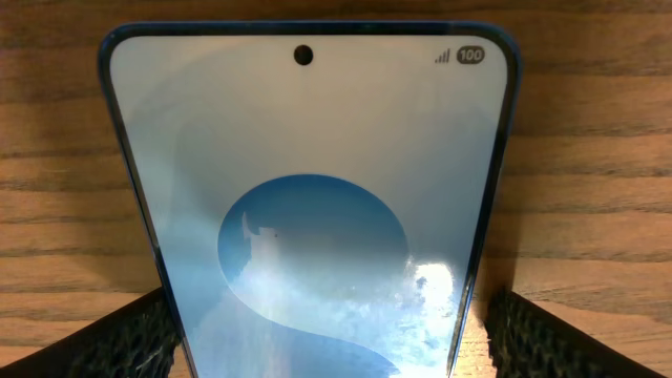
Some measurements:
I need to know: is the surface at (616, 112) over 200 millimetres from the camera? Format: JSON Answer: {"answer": false}
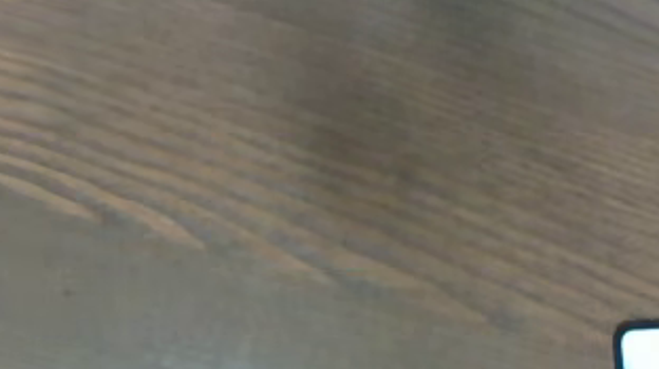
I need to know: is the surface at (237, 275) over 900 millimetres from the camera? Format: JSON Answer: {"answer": false}
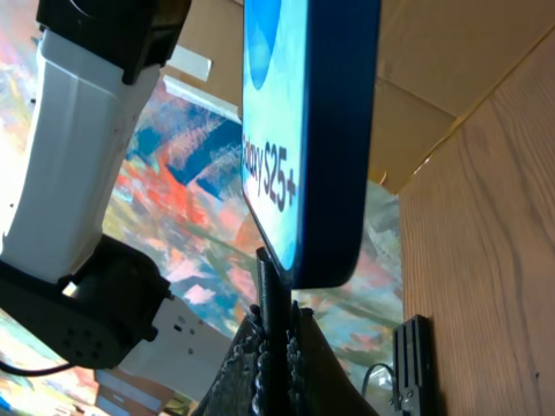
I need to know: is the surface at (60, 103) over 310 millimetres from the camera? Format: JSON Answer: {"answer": false}
